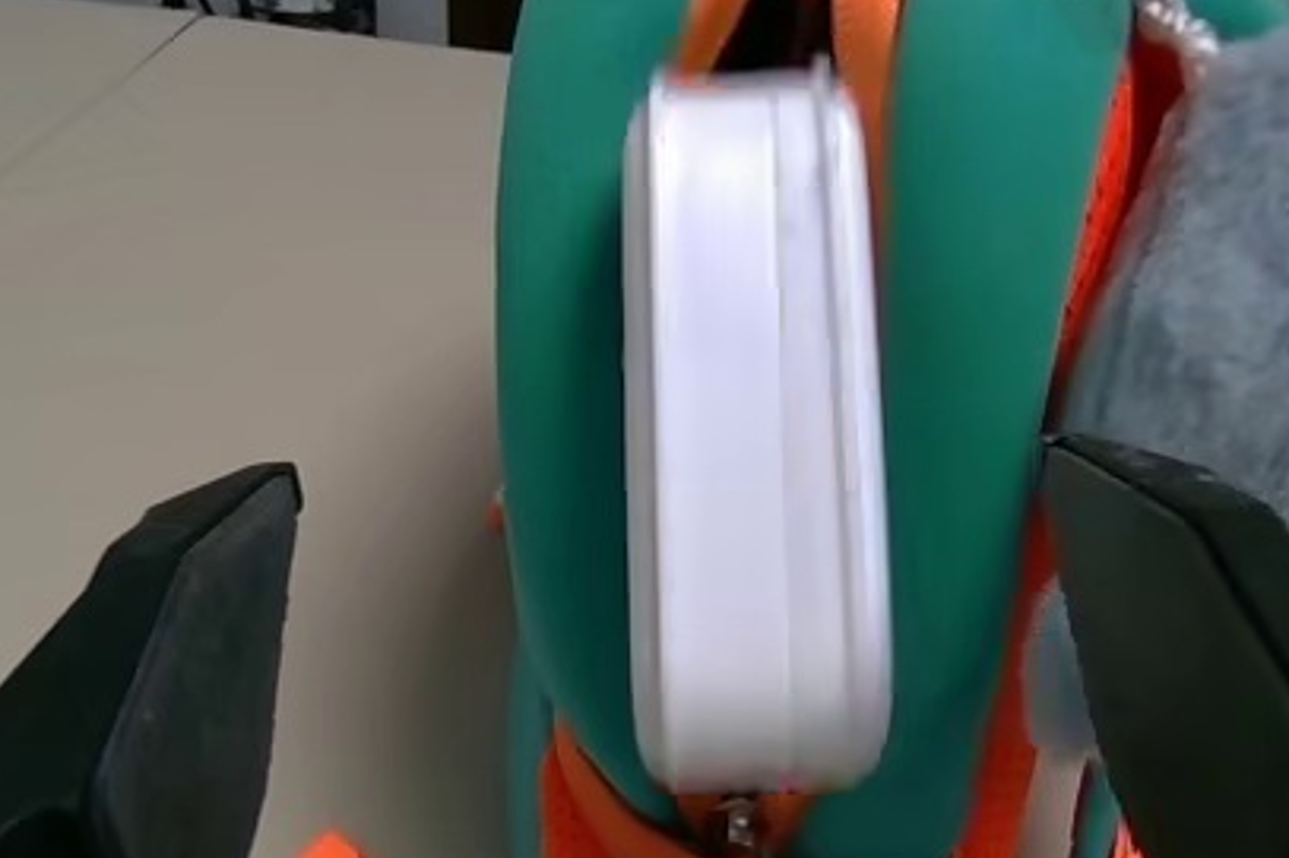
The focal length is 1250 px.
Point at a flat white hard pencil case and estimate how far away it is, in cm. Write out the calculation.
Location: (761, 429)
Edge pixels: (745, 76), (764, 794)
Size in pixels = √((764 - 745)² + (794 - 76)²) = 718 px
Physical size ≈ 8.9 cm
Depth = focal length · physical size / size in pixels = 1250 · 8.9 / 718 = 15.5 cm
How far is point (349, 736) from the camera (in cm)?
34.1
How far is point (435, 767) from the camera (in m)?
0.335
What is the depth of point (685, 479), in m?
0.145
